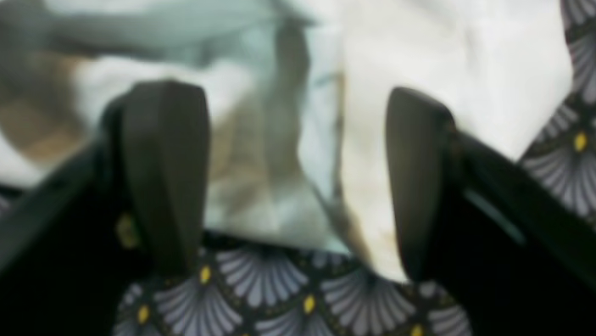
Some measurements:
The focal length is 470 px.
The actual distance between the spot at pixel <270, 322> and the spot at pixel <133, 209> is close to 10.1 centimeters.
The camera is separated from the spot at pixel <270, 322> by 16.8 centimeters.
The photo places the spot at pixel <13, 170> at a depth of 16.1 centimeters.
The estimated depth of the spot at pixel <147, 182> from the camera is 8.1 centimeters.
